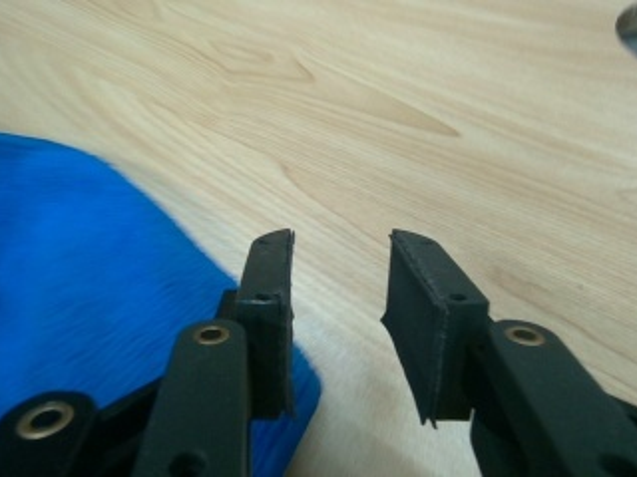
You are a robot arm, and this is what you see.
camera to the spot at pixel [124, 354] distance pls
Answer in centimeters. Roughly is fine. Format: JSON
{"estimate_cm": 13}
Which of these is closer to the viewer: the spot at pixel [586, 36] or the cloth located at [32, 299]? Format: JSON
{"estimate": "cloth located at [32, 299]"}
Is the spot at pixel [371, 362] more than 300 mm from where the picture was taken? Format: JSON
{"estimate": false}
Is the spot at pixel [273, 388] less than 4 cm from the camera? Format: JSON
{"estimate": false}
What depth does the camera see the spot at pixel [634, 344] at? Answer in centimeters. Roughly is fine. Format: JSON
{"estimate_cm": 14}
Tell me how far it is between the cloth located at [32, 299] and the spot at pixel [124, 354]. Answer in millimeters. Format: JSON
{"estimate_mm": 58}
